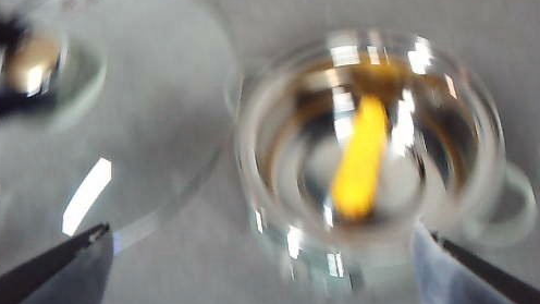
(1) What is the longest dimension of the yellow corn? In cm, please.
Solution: roughly 13.6cm
